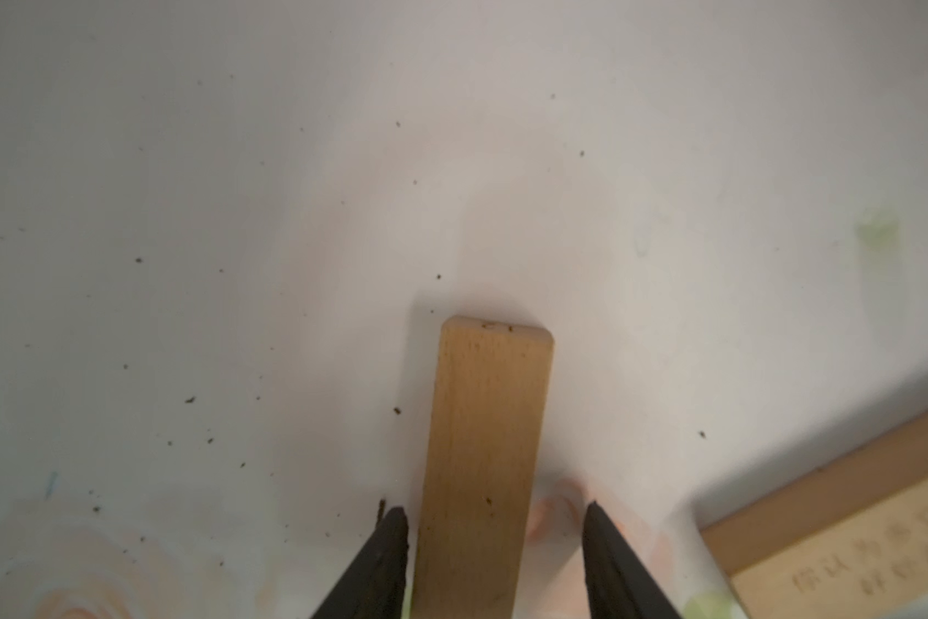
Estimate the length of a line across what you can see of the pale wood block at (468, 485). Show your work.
Actual span ≈ 2.5 cm
Edge pixels: (424, 479), (530, 495)
Span in pixels = √((530 − 424)² + (495 − 479)²) = 107 px
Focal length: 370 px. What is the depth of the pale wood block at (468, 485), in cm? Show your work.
Distance from the camera = focal length × actual span ÷ span in pixels = 370 × 2.5 ÷ 107 = 8.6 cm
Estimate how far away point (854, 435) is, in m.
0.09
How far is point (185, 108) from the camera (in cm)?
9.3
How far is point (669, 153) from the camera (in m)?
0.09
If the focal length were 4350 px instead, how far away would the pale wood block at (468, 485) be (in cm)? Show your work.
Distance from the camera = focal length × actual span ÷ span in pixels = 4350 × 2.5 ÷ 107 = 101.6 cm
